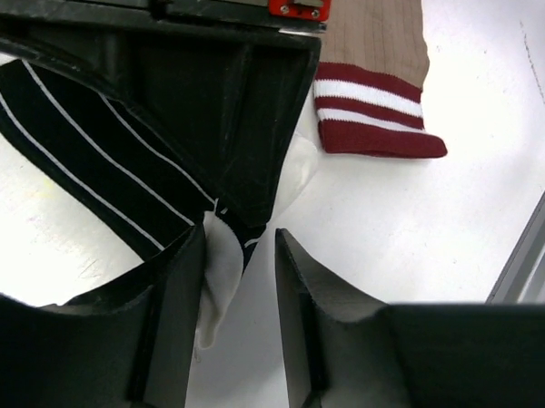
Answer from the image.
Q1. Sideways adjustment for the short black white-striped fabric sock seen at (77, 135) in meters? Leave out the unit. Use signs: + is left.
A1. 0.074

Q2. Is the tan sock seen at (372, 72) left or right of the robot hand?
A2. right

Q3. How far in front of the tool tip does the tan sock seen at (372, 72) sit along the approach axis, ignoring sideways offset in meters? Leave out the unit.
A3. 0.111

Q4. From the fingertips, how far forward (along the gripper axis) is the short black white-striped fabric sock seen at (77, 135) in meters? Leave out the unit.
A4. 0.040

